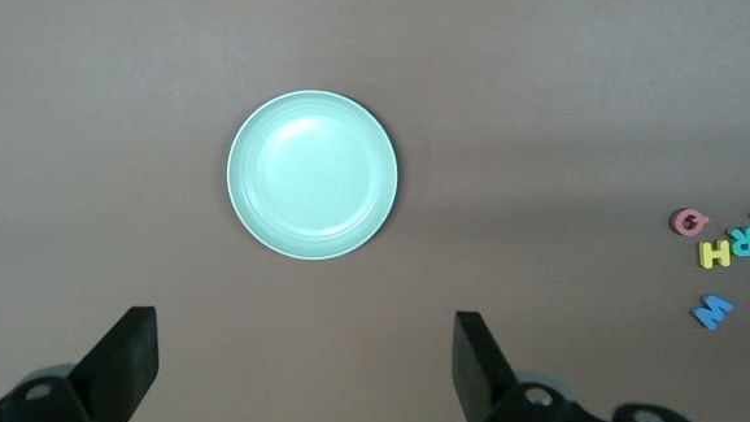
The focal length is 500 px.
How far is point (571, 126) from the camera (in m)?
0.59
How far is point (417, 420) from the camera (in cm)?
63.4
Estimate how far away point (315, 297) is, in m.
0.62
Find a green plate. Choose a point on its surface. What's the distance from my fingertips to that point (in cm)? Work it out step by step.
Where the fingertips would meet: at (307, 336), depth ≈ 16.4 cm
Green plate: at (313, 173), depth ≈ 60.6 cm
Forward = object depth − fingertip depth = 60.6 − 16.4 = 44.2 cm
Right of the fingertips ≈ -2.0 cm
Down from the fingertips ≈ -2.9 cm
Distance = √(forward² + right² + down²) = √(44.2² + (-2.0)² + (-2.9)²) = 44.3 cm
